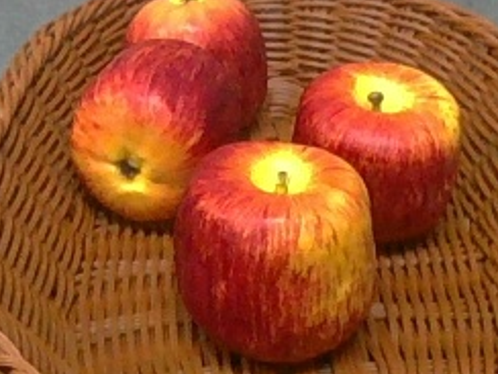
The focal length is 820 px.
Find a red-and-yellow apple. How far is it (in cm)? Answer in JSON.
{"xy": [162, 103], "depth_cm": 30.8}
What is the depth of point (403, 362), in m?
0.28
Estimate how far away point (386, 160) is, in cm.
30.0
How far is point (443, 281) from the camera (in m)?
0.32
